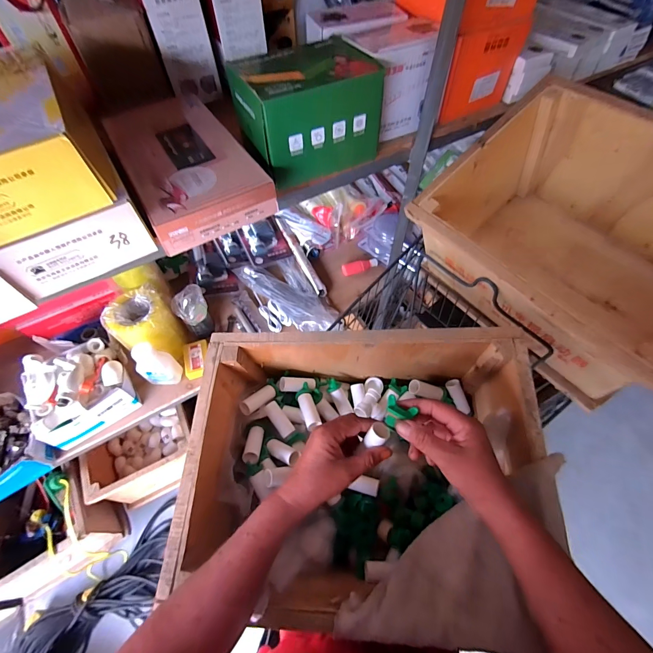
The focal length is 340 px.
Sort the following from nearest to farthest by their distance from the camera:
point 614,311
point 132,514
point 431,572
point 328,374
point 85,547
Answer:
point 431,572
point 328,374
point 614,311
point 85,547
point 132,514

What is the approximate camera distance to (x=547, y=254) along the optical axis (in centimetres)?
69.8

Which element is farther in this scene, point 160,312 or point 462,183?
point 160,312

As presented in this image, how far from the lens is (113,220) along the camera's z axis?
1.415 ft

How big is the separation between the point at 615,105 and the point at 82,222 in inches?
29.93

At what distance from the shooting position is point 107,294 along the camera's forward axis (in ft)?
3.14

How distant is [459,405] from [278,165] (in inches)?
19.20

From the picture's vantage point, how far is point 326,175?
60.2 centimetres

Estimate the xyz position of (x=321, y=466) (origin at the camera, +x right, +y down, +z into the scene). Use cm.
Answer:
(-0.5, 14.8, 35.5)

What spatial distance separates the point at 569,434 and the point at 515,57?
53.08 inches

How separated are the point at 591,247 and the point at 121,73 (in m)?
1.00

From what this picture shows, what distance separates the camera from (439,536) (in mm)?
361

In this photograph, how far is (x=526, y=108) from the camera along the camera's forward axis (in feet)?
1.79

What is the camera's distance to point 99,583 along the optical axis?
3.643 ft

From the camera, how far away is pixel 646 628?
43.99 inches

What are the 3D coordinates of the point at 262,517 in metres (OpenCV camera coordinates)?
(-0.064, 0.193, 0.340)

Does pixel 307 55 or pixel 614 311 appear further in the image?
pixel 614 311

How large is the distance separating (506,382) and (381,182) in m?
1.08

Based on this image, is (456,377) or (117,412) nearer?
(456,377)

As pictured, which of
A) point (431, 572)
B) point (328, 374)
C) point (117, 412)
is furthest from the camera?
point (117, 412)

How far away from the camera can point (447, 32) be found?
1.711ft

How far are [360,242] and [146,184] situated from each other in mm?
775

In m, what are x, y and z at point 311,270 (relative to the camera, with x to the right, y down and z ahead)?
(-0.048, -0.181, 1.075)
